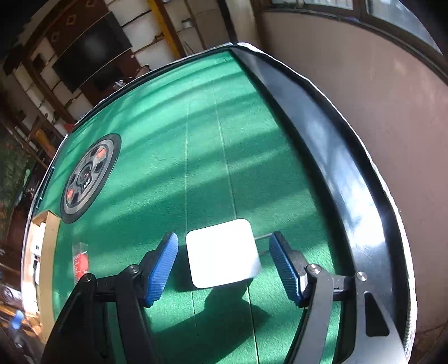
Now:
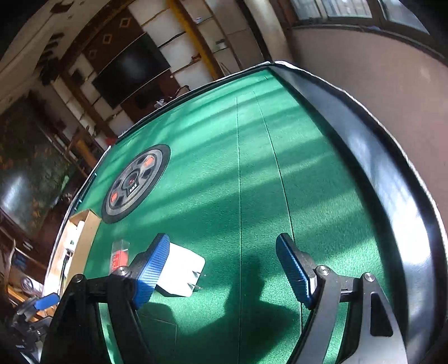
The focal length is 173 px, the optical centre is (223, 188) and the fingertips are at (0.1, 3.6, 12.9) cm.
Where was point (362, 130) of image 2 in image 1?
[322, 122]
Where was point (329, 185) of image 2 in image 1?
[281, 184]
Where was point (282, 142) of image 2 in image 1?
[233, 134]
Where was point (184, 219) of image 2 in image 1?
[134, 218]
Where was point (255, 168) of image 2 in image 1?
[202, 163]
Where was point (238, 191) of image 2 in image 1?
[184, 189]
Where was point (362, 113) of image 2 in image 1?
[324, 103]
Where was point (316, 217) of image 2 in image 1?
[264, 219]
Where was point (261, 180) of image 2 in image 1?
[208, 177]
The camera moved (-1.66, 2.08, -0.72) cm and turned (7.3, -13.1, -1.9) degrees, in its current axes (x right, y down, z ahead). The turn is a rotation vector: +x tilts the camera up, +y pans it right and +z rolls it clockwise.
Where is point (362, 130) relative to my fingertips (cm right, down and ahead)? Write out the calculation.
Same point in image 1: (322, 122)
Lens distortion: too large to triangulate
Depth ≈ 15.4 cm
Right of the camera ≈ 17.5 cm
Down from the camera ≈ -7.4 cm
From the fingertips = (right, down, depth) − fingertips = (17.5, -7.4, 15.4) − (0.1, 3.6, 12.9) = (17.4, -11.0, 2.5) cm
Between the fingers? no
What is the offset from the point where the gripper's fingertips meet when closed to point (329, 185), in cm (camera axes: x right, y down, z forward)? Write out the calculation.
Same point in image 1: (281, 184)
Lens distortion: large, but it has little effect on this depth
Corrected for the turn = (281, 184) rotated by (-7.3, 13.1, 1.9) degrees = (330, 210)
Parallax in y = 210 − 185 = 25 px
Pixels from centre = 210 − 188 = 22 px
Depth = (focal length × move down − pixels from centre × move ahead) / parallax = (173 × 2.08 − 22 × (-0.72)) / 25 = (359.84 − (-15.84)) / 25 = 375.68 / 25 = 15.0 cm
Right of the camera ≈ 10.7 cm
Down from the camera ≈ -0.3 cm
From the fingertips = (right, down, depth) − fingertips = (10.7, -0.3, 15.0) − (0.1, 3.6, 12.9) = (10.6, -3.9, 2.1) cm
Between the fingers? no
